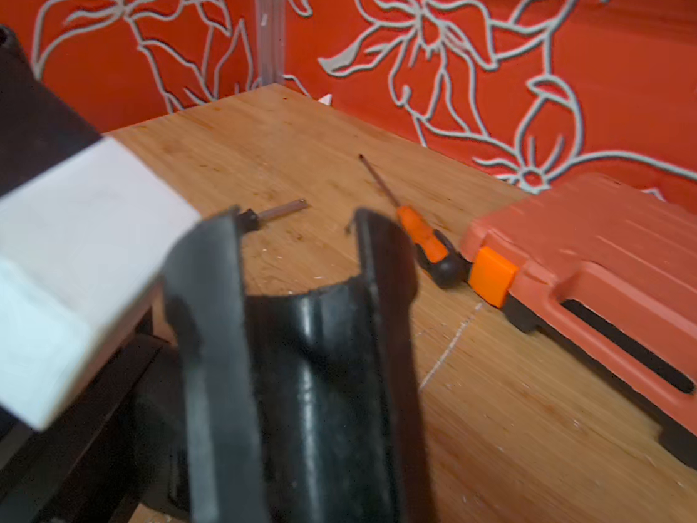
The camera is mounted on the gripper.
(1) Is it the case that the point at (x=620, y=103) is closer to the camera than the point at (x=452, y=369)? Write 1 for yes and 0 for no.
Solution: 0
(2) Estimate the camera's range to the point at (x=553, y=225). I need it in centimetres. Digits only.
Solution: 38.4
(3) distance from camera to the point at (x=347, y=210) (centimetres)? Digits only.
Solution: 48.1
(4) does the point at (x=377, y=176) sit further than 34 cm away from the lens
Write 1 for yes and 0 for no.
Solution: 1
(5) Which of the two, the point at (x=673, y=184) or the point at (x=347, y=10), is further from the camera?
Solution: point at (x=347, y=10)
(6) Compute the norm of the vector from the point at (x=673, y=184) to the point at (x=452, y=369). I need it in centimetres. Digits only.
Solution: 33.2
